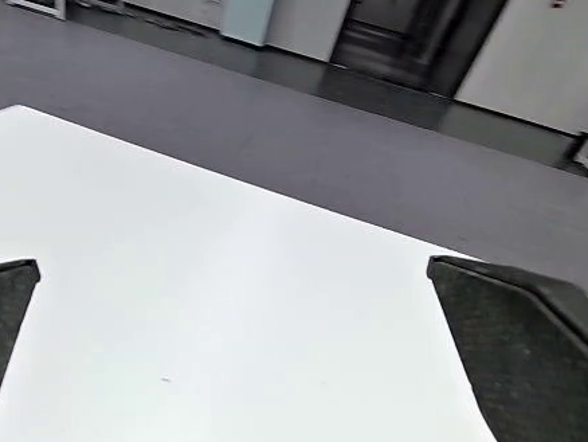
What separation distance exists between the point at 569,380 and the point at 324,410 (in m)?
0.200

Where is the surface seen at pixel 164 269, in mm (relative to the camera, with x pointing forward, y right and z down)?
(305, -101, 37)

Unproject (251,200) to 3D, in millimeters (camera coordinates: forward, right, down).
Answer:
(445, -47, -22)

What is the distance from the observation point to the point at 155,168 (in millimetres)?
445

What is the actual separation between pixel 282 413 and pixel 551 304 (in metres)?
0.193

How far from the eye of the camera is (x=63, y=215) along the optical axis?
32.5 cm

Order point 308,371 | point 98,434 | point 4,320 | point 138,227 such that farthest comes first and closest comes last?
point 138,227
point 308,371
point 98,434
point 4,320

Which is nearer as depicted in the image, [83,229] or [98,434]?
[98,434]

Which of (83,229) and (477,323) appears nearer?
(477,323)

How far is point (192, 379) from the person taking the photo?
227mm

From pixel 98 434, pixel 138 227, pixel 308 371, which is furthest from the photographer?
pixel 138 227

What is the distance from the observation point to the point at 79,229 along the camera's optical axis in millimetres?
317

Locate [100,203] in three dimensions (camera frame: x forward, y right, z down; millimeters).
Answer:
(356, -175, -16)

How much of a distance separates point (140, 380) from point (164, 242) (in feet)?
0.464

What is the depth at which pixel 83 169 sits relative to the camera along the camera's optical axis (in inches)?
15.67

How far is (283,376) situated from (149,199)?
0.741ft

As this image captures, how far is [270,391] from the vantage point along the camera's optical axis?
9.32 inches

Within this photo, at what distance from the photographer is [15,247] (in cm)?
27.6

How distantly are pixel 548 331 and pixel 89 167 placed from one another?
1.408 ft

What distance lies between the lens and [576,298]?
0.067 m

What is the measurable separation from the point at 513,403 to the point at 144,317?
233 mm

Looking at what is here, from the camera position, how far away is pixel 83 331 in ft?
0.761
